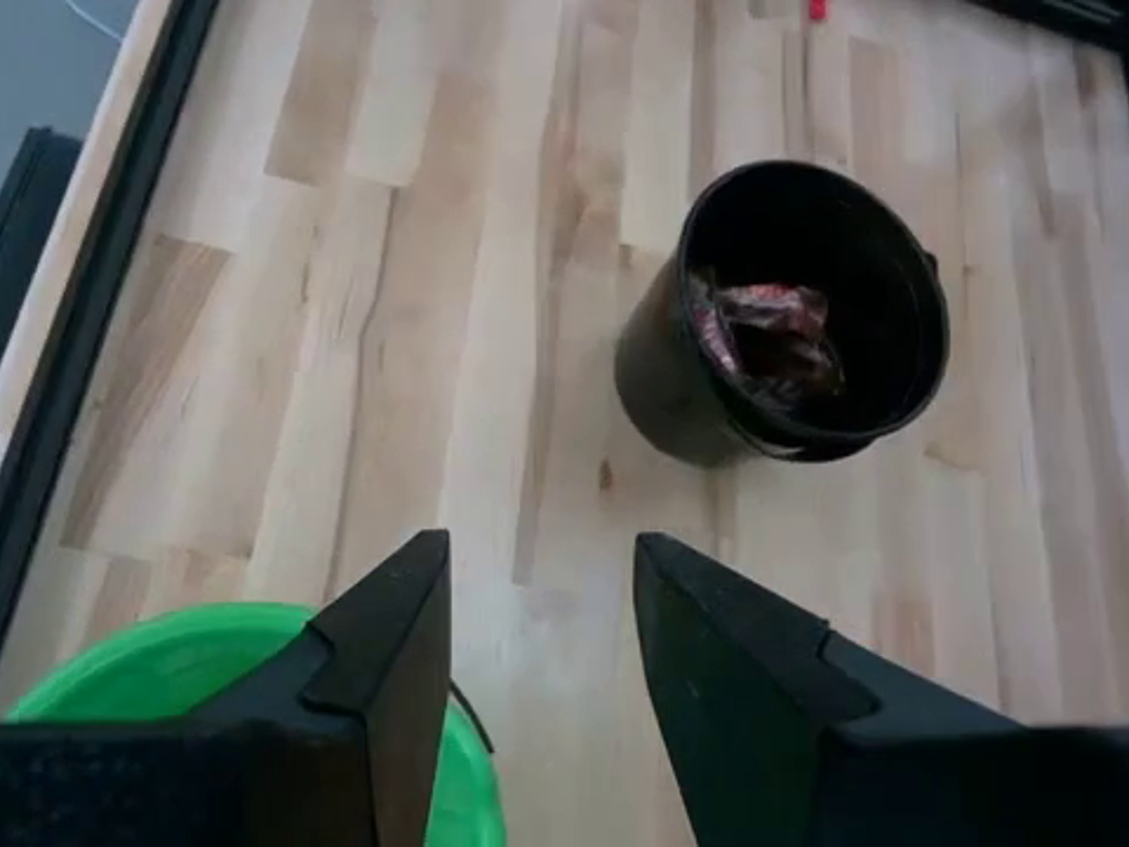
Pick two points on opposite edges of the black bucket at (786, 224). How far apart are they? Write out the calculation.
True size ≈ 14.1 cm
Opposite edges: (666, 263), (921, 410)
Size in the image = √((921 − 666)² + (410 − 263)²) = 294 px
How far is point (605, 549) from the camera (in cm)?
41.9
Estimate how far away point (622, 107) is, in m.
0.52
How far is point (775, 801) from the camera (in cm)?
6.7
